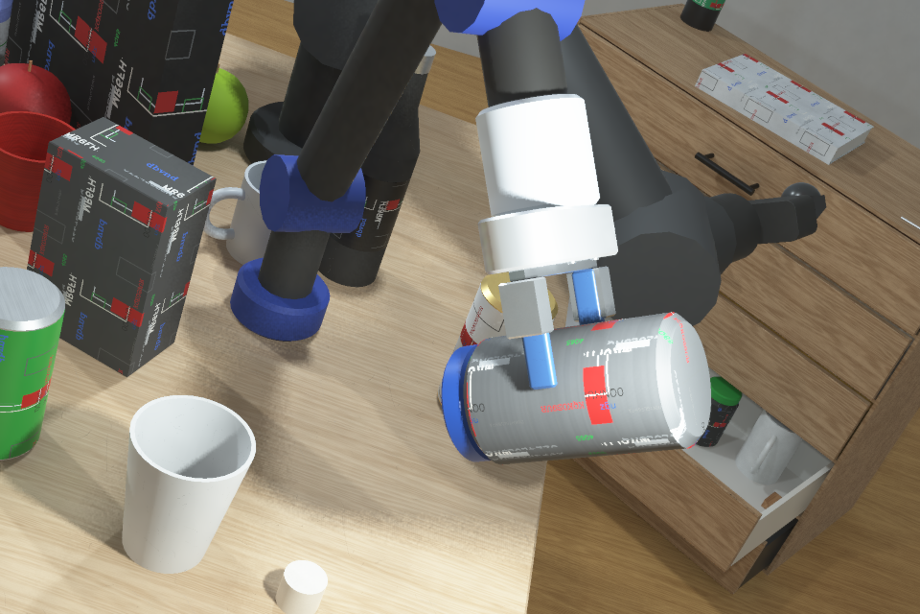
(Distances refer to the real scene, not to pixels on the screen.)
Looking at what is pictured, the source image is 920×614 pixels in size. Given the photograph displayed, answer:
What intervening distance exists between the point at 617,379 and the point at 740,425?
5.089 ft

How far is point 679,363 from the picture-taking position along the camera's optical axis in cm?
72.6

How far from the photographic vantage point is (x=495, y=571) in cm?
97.5

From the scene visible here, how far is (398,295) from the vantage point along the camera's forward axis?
1.228 meters

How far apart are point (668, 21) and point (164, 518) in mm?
1641

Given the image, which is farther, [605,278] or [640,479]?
[640,479]

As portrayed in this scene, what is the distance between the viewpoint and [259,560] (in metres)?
0.909

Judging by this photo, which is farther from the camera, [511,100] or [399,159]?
[399,159]

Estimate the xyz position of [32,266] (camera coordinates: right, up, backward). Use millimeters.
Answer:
(-325, 31, -1007)

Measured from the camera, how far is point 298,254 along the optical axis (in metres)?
1.081

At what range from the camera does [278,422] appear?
103.1cm

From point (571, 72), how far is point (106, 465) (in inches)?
20.36

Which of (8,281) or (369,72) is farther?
(369,72)

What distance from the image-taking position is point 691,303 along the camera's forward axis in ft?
3.696

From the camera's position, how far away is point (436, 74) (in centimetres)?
331.9

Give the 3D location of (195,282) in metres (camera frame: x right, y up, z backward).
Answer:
(-0.228, 0.021, -1.143)

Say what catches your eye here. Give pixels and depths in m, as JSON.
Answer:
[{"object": "jar", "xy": [590, 398], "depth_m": 0.727}, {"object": "box", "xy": [119, 240], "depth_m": 0.961}]

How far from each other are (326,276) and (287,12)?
2252 millimetres
